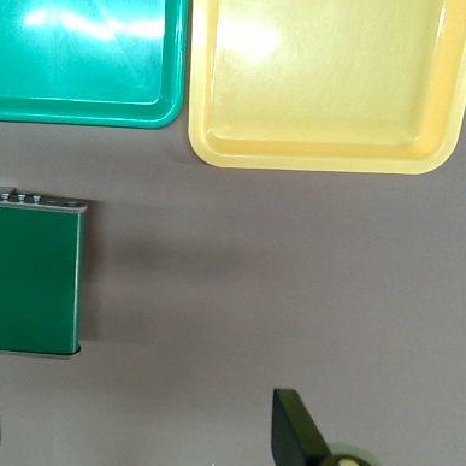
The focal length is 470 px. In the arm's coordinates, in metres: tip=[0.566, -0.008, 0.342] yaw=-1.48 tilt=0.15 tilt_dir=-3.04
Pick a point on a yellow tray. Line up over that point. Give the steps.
Yellow tray: at (334, 48)
Going straight down, the gripper lands at: (155, 200)
Offset right in the picture ≈ 0.176 m
Offset up in the picture ≈ 0.149 m
Picture right, in the arm's axes = (cos(yaw), sin(yaw)) = (cos(-1.48), sin(-1.48)) = (0.091, -0.996)
Picture up, in the arm's axes = (-sin(yaw), cos(yaw)) = (0.996, 0.091)
Move = offset right × picture right + offset up × picture up = 0.176 × (0.091, -0.996) + 0.149 × (0.996, 0.091) = (0.164, -0.162) m
Goal = tip + move = (0.566, -0.008) + (0.164, -0.162) = (0.730, -0.170) m
Distance to move = √(0.164² + (-0.162)²) = 0.231 m
Lined up before the move (within 0.02 m)? 0.231 ≥ 0.02, so no
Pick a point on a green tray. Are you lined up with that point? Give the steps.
Green tray: at (42, 30)
Going straight down, the gripper lands at: (155, 200)
Offset right in the picture ≈ -0.105 m
Offset up in the picture ≈ 0.168 m
Picture right, in the arm's axes = (cos(yaw), sin(yaw)) = (cos(-1.48), sin(-1.48)) = (0.091, -0.996)
Picture up, in the arm's axes = (-sin(yaw), cos(yaw)) = (0.996, 0.091)
Move = offset right × picture right + offset up × picture up = -0.105 × (0.091, -0.996) + 0.168 × (0.996, 0.091) = (0.158, 0.120) m
Goal = tip + move = (0.566, -0.008) + (0.158, 0.120) = (0.724, 0.112) m
Distance to move = √(0.158² + 0.120²) = 0.198 m
Lined up (within 0.02 m)? 0.198 ≥ 0.02, so no
